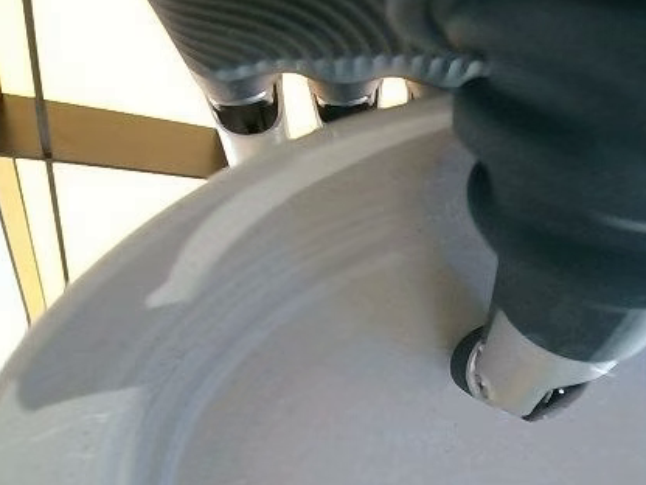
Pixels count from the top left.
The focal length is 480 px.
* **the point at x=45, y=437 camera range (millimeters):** 99
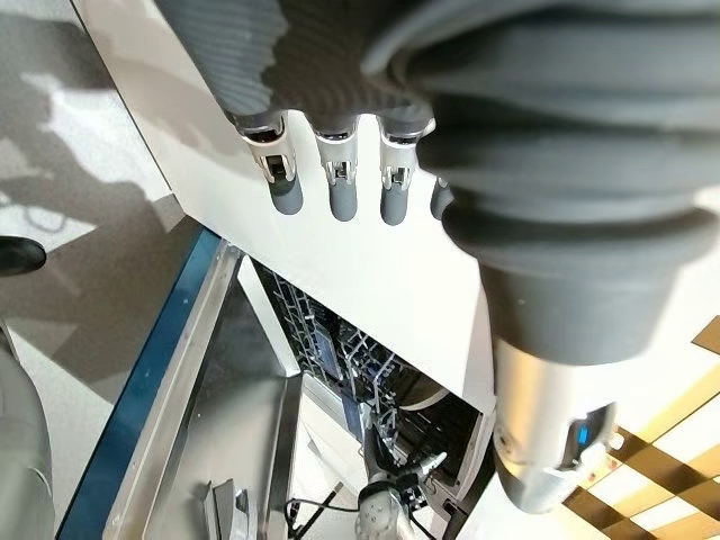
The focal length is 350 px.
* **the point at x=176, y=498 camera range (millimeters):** 405
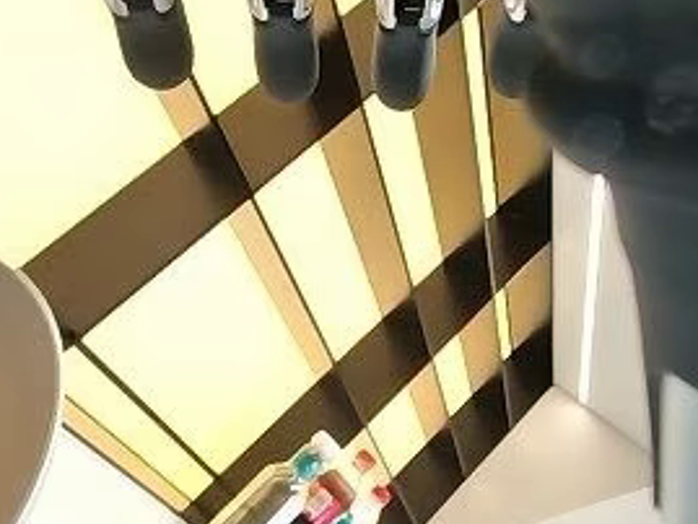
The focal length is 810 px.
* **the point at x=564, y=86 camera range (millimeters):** 70
